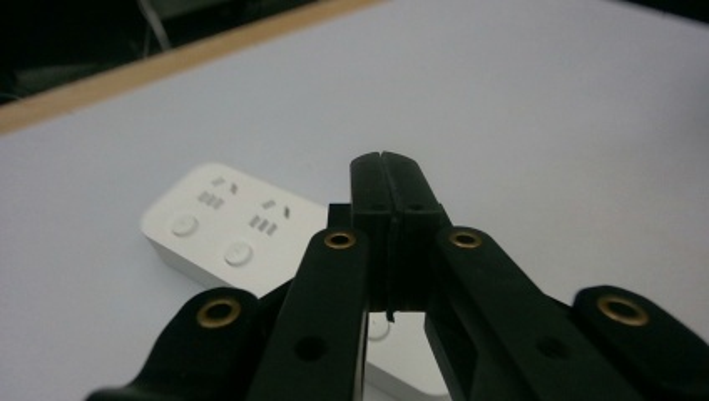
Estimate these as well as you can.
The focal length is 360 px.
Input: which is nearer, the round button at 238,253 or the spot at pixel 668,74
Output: round button at 238,253
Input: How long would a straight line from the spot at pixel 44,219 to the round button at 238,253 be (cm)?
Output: 18.2
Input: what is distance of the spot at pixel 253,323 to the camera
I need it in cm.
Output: 6.0
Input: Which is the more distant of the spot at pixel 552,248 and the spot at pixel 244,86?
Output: spot at pixel 244,86
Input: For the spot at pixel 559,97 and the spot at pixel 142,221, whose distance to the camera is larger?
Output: spot at pixel 559,97
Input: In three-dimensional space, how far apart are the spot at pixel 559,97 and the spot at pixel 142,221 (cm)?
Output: 34.9
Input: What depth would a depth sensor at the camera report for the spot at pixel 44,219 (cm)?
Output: 26.9
